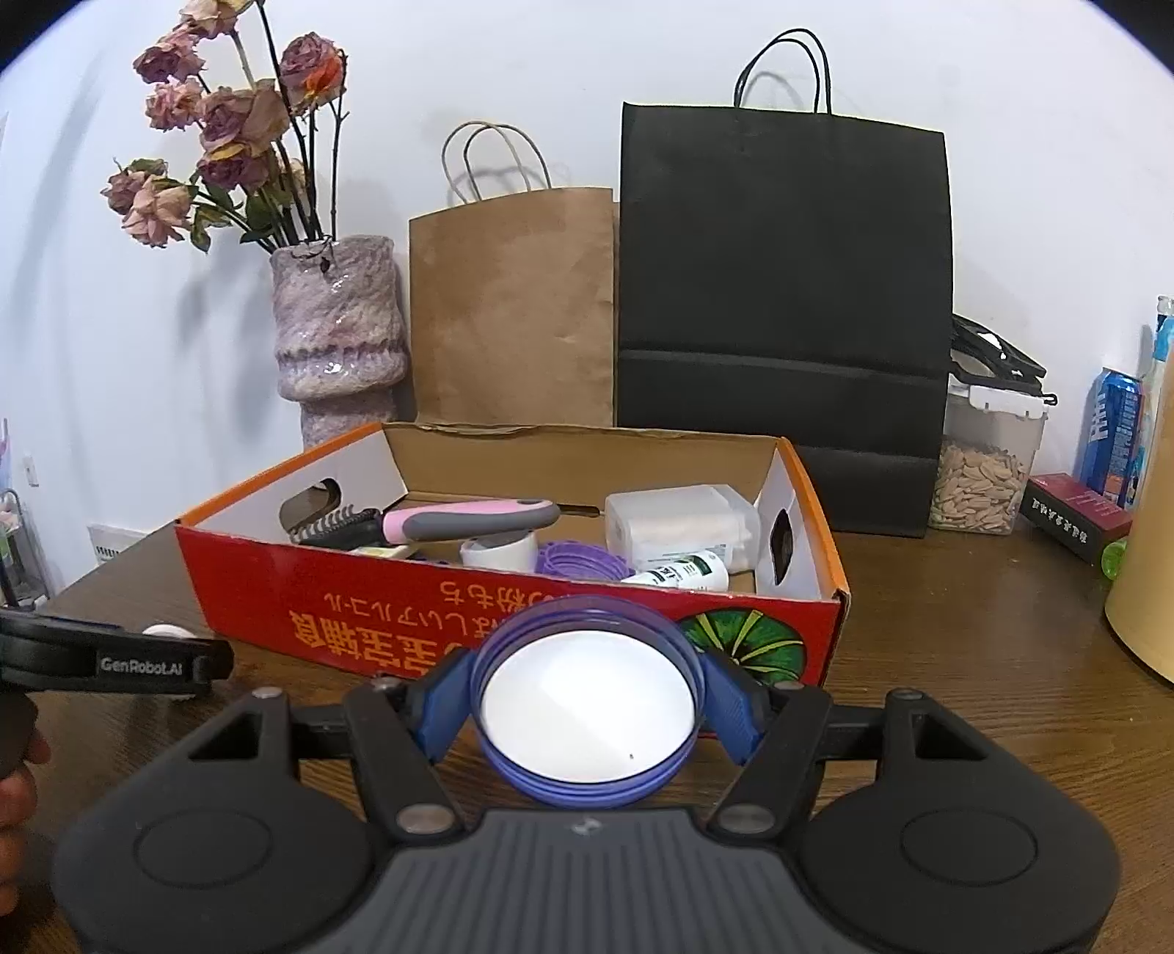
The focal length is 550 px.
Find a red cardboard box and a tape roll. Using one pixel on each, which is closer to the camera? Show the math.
Red cardboard box: at (360, 614), depth ≈ 22.3 cm
Tape roll: at (503, 551), depth ≈ 29.7 cm
Comparison: 22.3 < 29.7
Answer: red cardboard box
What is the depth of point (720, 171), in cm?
32.9
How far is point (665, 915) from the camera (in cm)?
4.1
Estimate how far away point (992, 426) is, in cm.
34.5
